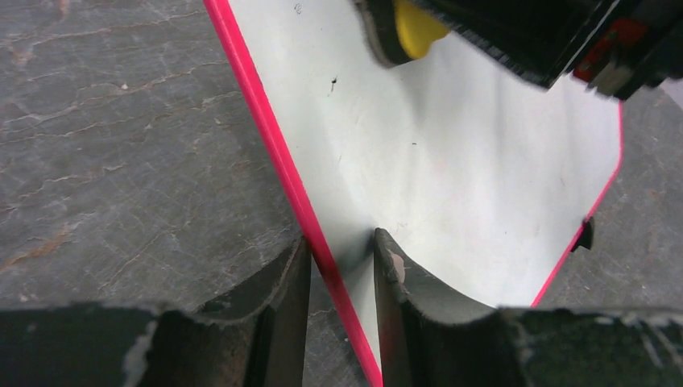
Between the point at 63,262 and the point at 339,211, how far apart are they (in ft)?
0.644

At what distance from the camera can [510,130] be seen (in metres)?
0.222

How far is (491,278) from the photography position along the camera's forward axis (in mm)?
233

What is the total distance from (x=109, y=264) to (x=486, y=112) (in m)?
0.253

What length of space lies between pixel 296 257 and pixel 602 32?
104 millimetres

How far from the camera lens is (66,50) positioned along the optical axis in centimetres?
28.5

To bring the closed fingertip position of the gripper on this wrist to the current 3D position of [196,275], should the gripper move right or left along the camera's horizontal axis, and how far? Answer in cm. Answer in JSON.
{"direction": "left", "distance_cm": 10.1}

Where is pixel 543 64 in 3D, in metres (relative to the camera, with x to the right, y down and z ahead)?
(0.055, -0.036, 0.096)

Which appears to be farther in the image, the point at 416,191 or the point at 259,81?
the point at 416,191

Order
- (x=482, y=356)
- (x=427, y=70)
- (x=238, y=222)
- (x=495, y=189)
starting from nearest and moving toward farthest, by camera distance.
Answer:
(x=482, y=356)
(x=427, y=70)
(x=495, y=189)
(x=238, y=222)

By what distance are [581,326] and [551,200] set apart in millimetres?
283

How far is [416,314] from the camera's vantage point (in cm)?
6.5

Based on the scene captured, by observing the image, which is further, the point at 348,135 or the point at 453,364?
the point at 348,135

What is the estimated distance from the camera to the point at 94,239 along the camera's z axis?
0.227 meters

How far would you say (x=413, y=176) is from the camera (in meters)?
0.166

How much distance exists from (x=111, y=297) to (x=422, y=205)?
0.649ft

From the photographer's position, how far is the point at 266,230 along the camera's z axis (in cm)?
26.6

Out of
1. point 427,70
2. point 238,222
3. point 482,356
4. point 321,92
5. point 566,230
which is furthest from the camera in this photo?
point 566,230

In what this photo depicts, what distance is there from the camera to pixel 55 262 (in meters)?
0.215

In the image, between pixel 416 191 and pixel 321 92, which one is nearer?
pixel 321 92

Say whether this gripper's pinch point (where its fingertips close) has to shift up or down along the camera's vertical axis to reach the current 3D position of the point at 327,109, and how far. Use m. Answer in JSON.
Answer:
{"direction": "up", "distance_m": 0.050}

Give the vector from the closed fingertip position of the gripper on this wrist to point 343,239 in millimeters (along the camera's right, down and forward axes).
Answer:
(1, -1, -10)

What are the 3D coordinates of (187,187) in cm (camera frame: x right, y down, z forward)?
(-12.1, -0.5, 26.2)

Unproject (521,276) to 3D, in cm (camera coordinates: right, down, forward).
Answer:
(13.0, 6.1, 25.9)

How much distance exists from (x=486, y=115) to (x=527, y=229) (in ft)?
0.345

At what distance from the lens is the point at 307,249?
12.3 centimetres

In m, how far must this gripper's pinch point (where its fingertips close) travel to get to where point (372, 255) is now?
0.016
